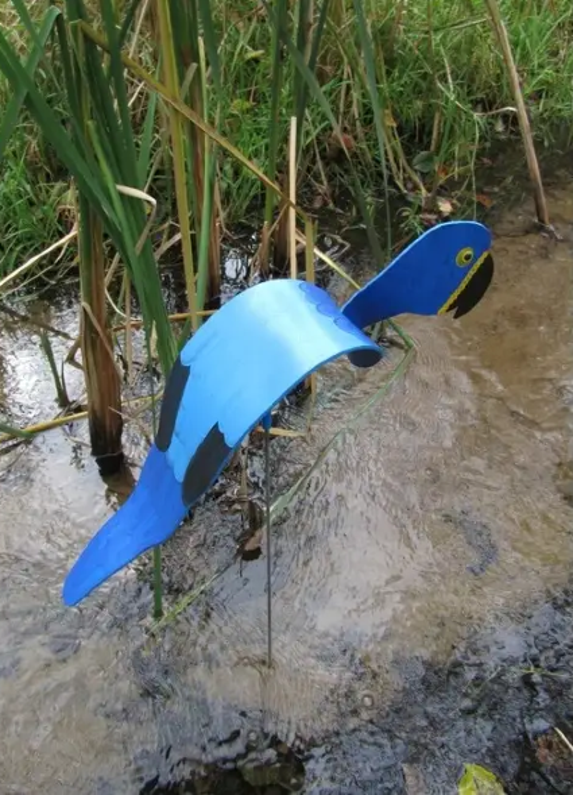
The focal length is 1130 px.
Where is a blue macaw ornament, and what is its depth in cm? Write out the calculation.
Position in the image: (266, 375)
Edge pixels: (64, 586), (472, 222)
Size in the image = √((472 − 64)² + (586 − 222)²) = 547 px
True size ≈ 49.0 cm
Depth = focal length × true size ÷ size in the image = 1130 × 49.0 ÷ 547 = 101.2 cm
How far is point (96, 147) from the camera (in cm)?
116.6
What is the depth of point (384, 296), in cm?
104.6
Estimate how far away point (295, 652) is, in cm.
131.6
